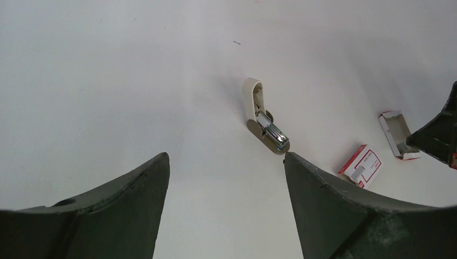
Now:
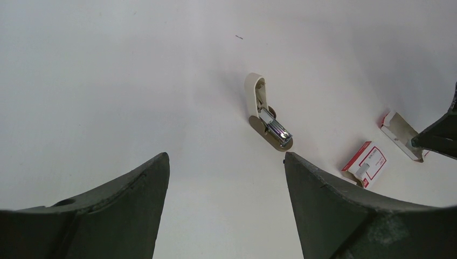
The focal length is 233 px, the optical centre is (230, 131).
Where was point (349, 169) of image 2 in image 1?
[345, 172]
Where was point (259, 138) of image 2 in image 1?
[257, 141]
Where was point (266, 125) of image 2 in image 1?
[263, 129]
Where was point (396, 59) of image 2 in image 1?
[390, 64]
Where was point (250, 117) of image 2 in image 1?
[248, 121]
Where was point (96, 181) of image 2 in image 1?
[96, 183]
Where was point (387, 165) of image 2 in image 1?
[382, 168]
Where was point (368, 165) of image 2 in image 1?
[363, 168]
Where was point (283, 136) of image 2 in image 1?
[280, 139]
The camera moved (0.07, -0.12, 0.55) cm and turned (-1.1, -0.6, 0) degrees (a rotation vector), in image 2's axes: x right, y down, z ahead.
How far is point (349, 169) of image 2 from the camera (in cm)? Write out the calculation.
In image 1: (345, 172)
Lens distortion: small
Without the rotation = (345, 172) rotated by (1.1, 0.6, 0) degrees = (348, 168)
Parallax in x = 348 − 349 = -1 px, too small to triangulate
Depth ≈ 29.7 cm
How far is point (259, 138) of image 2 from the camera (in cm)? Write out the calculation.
In image 1: (257, 141)
Lens distortion: small
Without the rotation = (257, 141) rotated by (1.1, 0.6, 0) degrees = (259, 137)
Parallax in y = 137 − 138 = -1 px, too small to triangulate
Depth ≈ 30.7 cm
